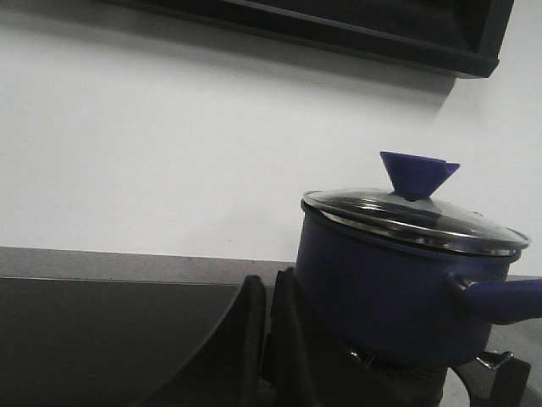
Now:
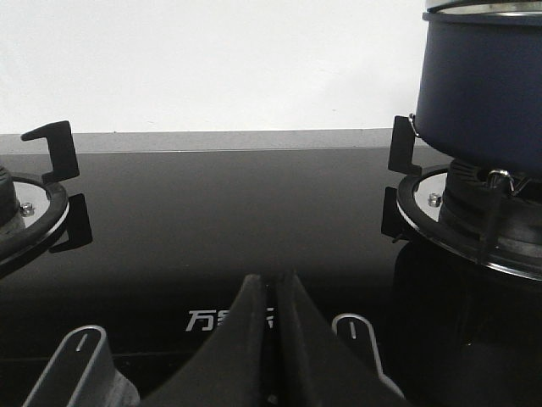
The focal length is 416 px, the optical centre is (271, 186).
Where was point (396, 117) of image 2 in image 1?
[279, 272]
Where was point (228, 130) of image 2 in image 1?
[123, 251]
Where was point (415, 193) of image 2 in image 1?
hidden
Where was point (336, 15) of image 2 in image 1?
[237, 162]
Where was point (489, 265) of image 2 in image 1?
out of view
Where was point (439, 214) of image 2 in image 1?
hidden
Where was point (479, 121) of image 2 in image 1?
[338, 305]
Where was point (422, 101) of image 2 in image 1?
[298, 271]
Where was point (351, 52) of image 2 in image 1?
[248, 193]
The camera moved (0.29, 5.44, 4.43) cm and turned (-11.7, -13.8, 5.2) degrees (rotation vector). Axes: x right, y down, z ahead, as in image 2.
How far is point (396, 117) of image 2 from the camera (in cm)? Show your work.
Match in image 1: (279, 272)
Lens distortion: small
Corrected for the turn = (279, 272) rotated by (11.7, 13.8, -5.2) degrees = (385, 181)
Shift in y = 181 - 117 = 64 px
Pixels from centre = 181 - 186 = -5 px
Depth = (focal length * move down - pixels from centre * move ahead) / shift = (416 * 5.44 - (-5) * 4.43) / 64 = (2263.04 - (-22.15)) / 64 = 2285.19 / 64 = 35.7 cm
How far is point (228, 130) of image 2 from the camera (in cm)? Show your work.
Match in image 1: (123, 251)
Lens distortion: small
Corrected for the turn = (123, 251) rotated by (11.7, 13.8, -5.2) degrees = (232, 172)
Shift in y = 172 - 130 = 42 px
Pixels from centre = 172 - 186 = -14 px
Depth = (focal length * move down - pixels from centre * move ahead) / shift = (416 * 5.44 - (-14) * 4.43) / 42 = (2263.04 - (-62.02)) / 42 = 2325.06 / 42 = 55.4 cm
